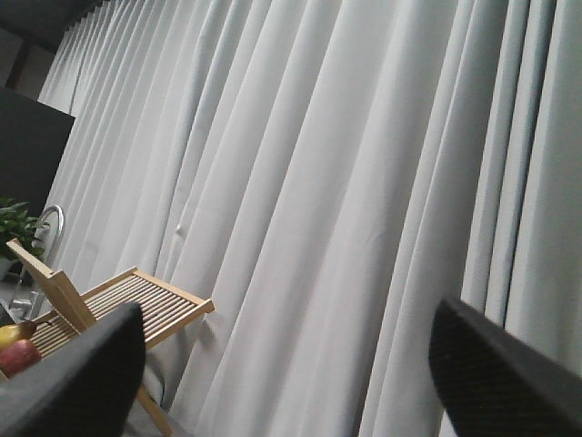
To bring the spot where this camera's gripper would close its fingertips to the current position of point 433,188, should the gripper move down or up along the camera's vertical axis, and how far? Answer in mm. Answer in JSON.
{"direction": "up", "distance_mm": 61}

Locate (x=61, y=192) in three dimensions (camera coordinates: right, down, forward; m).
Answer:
(-1.169, -0.081, 2.250)

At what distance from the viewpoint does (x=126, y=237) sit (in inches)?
59.15

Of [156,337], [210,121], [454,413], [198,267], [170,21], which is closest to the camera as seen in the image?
[454,413]

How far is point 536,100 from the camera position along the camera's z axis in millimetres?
595

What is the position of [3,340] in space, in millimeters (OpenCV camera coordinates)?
(-583, 265, 898)

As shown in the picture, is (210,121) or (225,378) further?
(210,121)

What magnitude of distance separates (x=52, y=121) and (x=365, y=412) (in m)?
2.367

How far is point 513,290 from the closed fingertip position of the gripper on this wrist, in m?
0.513

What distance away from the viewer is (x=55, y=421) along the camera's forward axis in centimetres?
7.3

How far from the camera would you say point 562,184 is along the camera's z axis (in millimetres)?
560

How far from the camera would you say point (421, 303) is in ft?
2.104

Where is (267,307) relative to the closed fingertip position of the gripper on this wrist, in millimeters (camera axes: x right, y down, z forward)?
(-52, 159, 743)

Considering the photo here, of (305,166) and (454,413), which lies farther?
(305,166)

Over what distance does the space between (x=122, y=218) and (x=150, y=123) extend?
0.362 metres

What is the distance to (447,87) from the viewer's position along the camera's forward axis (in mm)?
706

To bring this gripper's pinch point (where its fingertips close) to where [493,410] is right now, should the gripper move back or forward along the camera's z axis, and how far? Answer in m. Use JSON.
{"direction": "back", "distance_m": 0.028}

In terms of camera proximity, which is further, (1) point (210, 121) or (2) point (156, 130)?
(2) point (156, 130)

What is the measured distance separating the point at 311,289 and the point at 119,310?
0.771 m

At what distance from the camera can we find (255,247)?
3.130 feet

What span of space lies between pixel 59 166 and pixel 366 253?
218.0 cm

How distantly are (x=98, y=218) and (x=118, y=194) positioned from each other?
0.166 metres

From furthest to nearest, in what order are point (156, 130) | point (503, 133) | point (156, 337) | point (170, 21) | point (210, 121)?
point (170, 21) → point (156, 130) → point (210, 121) → point (156, 337) → point (503, 133)

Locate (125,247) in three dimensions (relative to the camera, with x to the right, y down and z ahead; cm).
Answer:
(-56.4, 12.8, 148.7)

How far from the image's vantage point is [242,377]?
85.6 centimetres

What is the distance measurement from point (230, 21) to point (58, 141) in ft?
5.156

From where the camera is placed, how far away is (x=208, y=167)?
1221mm
